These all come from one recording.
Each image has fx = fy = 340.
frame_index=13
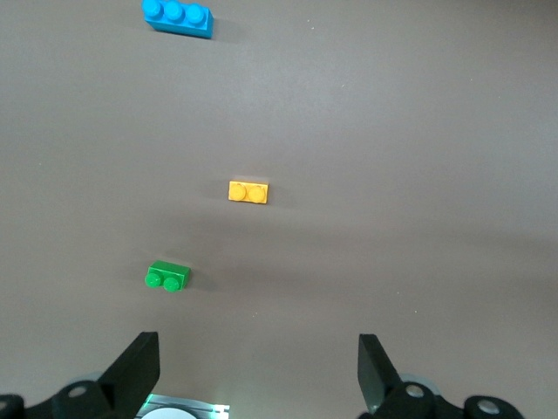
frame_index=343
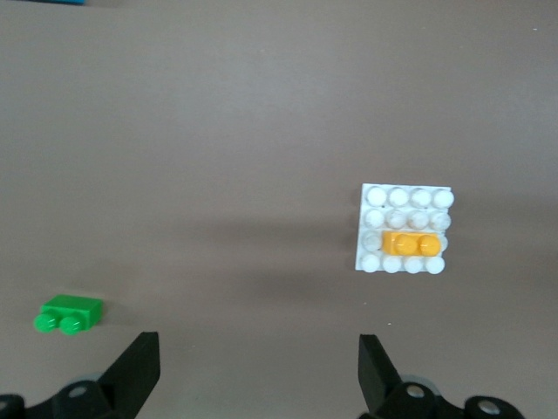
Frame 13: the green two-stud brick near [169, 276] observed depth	57.2 centimeters
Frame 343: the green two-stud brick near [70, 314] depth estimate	44.6 centimeters
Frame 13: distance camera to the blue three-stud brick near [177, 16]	48.9 centimeters
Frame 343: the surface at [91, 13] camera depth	41.8 centimeters
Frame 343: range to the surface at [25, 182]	45.2 centimeters
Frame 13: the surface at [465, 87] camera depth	55.8 centimeters
